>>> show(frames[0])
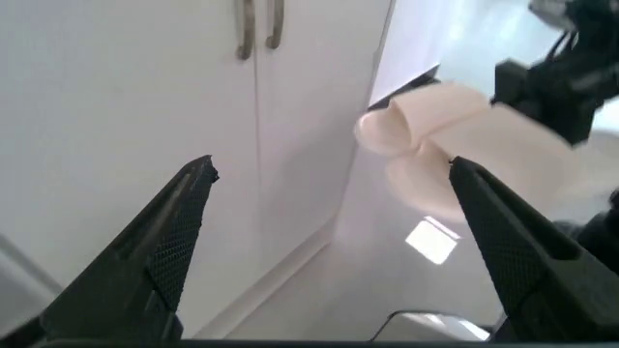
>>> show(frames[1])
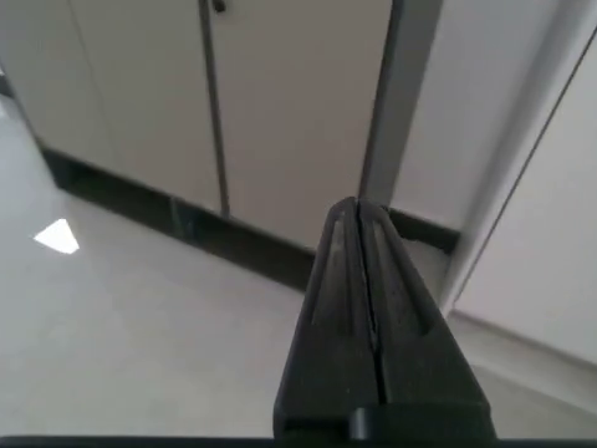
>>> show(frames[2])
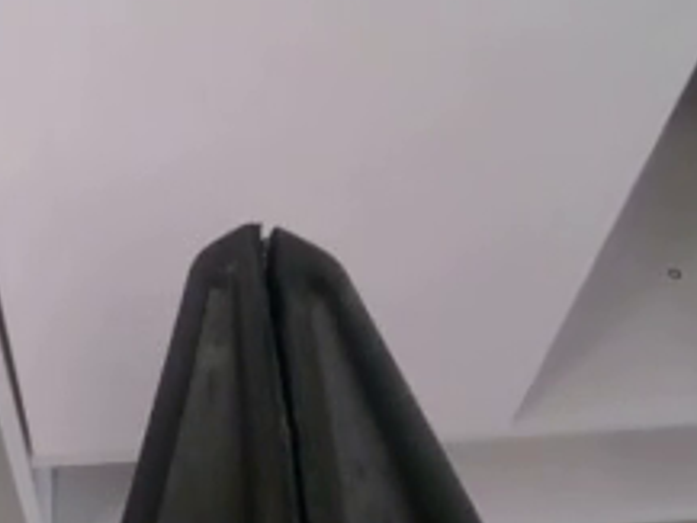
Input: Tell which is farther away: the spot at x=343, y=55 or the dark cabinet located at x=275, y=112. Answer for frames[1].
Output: The dark cabinet located at x=275, y=112
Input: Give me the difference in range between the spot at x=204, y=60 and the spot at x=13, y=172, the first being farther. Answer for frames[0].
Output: 7.4 cm
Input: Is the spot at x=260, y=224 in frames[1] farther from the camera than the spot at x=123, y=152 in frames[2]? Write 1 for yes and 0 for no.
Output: 1
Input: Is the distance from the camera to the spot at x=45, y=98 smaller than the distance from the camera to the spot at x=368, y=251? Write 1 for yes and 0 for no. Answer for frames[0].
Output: 1
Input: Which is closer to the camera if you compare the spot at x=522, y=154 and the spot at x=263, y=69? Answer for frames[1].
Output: The spot at x=522, y=154
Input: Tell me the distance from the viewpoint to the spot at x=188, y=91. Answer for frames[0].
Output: 27.4 cm
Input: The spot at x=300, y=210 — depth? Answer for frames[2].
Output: 39.0 cm
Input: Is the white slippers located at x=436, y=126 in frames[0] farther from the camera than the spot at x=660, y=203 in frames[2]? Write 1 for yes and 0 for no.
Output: 0
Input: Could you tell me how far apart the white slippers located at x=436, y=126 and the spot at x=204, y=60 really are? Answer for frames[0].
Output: 19.9 cm
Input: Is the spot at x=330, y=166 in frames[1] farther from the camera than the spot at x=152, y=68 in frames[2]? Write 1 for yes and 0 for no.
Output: 1
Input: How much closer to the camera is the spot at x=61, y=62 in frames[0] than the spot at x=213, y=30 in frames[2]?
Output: 12.8 cm
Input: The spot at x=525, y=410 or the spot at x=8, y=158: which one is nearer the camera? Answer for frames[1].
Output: The spot at x=525, y=410
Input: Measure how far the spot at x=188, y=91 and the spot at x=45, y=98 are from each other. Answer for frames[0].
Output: 10.3 cm
